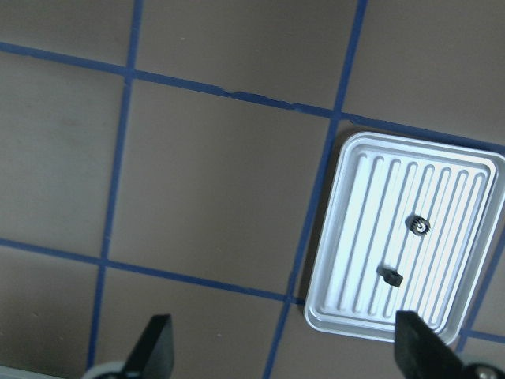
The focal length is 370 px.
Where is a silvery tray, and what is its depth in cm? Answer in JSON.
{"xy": [347, 261], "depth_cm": 46.0}
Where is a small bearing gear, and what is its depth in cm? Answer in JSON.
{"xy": [420, 225], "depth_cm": 43.7}
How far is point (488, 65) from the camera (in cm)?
40.4
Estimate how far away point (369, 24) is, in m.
0.40
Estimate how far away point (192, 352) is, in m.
0.50
